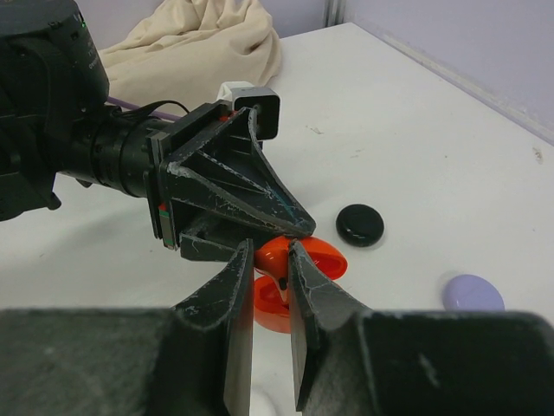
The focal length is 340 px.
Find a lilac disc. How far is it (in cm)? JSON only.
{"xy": [473, 293], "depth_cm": 29.3}
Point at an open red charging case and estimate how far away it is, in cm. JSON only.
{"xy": [326, 257], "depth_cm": 16.2}
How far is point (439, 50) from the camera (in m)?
0.56
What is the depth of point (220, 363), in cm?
5.4
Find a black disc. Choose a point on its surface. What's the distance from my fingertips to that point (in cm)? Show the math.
Where the fingertips would meet: at (272, 247), depth ≈ 14.9 cm
Black disc: at (360, 224), depth ≈ 34.1 cm
Forward = object depth - fingertip depth = 34.1 - 14.9 = 19.2 cm
Right of the fingertips ≈ 8.6 cm
Down from the fingertips ≈ -0.1 cm
Straight-line distance = √(forward² + right² + down²) = √(19.2² + 8.6² + (-0.1)²) = 21.0 cm
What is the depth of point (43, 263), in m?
0.33
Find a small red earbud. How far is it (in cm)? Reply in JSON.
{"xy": [274, 265], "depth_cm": 14.7}
